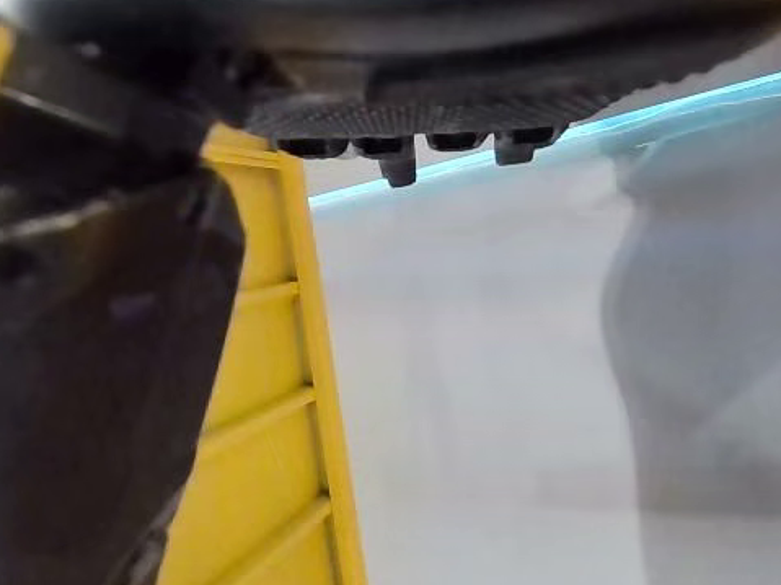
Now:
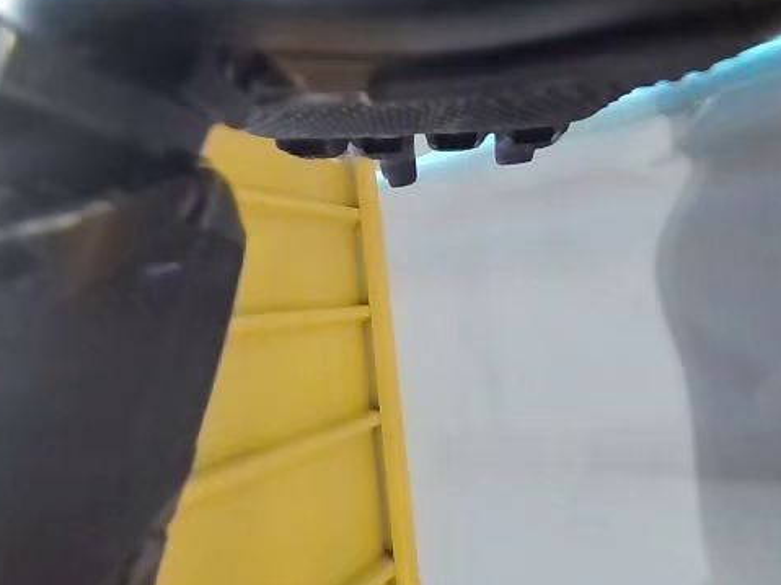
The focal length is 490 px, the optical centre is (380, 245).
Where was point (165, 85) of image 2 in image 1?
on the gripper
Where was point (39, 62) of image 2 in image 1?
on the gripper
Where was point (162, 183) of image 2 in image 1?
on the gripper
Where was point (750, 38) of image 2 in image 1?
on the gripper
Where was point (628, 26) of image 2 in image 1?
on the gripper
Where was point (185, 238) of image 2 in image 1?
on the gripper
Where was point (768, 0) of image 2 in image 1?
on the gripper
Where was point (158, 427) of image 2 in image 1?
on the gripper
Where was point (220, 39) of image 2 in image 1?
on the gripper
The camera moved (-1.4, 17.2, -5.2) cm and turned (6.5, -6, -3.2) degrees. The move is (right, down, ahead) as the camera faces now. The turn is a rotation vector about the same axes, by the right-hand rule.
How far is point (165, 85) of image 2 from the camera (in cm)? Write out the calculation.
Same point in image 1: it moves with the camera, so can't triangulate
Estimated depth ≈ 5.7 cm
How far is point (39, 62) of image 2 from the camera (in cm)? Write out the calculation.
Same point in image 1: it moves with the camera, so can't triangulate
Estimated depth ≈ 5.2 cm
